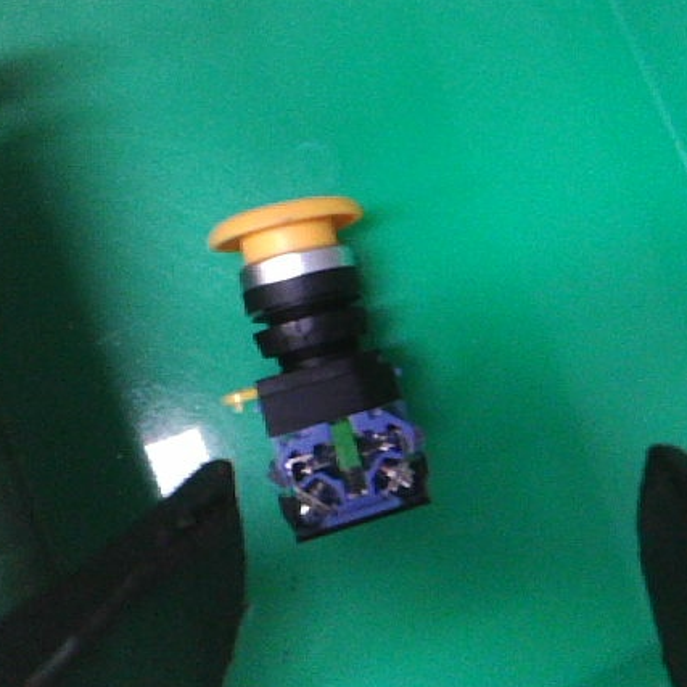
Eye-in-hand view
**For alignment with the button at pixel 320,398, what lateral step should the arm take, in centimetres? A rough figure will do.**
Left by 3 centimetres.

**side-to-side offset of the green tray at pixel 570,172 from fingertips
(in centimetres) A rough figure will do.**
Right by 4 centimetres.

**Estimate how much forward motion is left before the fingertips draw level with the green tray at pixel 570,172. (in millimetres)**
146 millimetres.

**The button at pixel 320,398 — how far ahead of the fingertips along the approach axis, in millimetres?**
74 millimetres.

